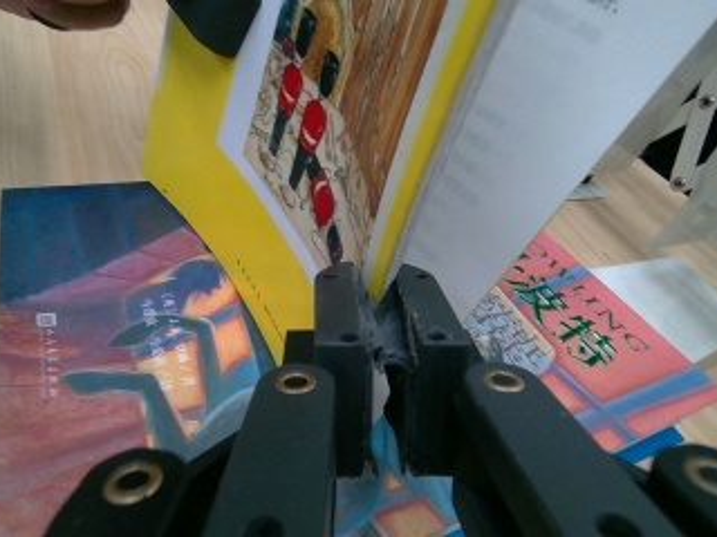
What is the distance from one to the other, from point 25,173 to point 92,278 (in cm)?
13.5

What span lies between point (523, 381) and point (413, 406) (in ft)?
0.06

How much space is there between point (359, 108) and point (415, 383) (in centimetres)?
6.1

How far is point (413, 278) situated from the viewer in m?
0.10

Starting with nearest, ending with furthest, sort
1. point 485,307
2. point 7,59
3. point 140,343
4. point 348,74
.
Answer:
point 348,74, point 140,343, point 485,307, point 7,59

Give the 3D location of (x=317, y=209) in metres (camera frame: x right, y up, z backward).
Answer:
(-0.013, 0.018, -0.145)

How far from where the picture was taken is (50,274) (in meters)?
0.16

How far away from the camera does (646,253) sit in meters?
0.38

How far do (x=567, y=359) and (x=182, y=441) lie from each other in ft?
0.47

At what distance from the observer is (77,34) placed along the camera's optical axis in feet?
1.19

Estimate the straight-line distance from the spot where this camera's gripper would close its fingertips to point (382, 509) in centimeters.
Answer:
6.4

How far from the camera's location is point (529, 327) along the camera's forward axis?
20.2 cm

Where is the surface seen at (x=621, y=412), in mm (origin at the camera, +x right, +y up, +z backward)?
(93, -51, -178)

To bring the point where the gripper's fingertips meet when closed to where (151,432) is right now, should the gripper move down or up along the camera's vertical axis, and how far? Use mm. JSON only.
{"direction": "down", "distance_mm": 40}

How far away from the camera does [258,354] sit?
16.2 cm

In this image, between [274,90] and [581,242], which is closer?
[274,90]

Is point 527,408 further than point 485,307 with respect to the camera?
No

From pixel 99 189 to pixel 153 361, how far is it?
89mm

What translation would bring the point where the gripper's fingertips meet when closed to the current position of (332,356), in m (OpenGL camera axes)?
(-0.006, -0.007, 0.040)

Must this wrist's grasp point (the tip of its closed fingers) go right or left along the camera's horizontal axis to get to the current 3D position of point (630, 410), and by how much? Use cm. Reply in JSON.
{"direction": "right", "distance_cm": 9.5}

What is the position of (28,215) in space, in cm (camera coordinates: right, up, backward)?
(-12.3, 2.0, -17.4)

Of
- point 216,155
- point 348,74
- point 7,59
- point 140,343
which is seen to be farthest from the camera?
point 7,59

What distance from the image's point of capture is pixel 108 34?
14.85 inches

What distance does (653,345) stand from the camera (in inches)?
8.14

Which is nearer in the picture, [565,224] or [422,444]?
[422,444]

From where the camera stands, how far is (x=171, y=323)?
16.0cm

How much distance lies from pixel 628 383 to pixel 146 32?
425mm
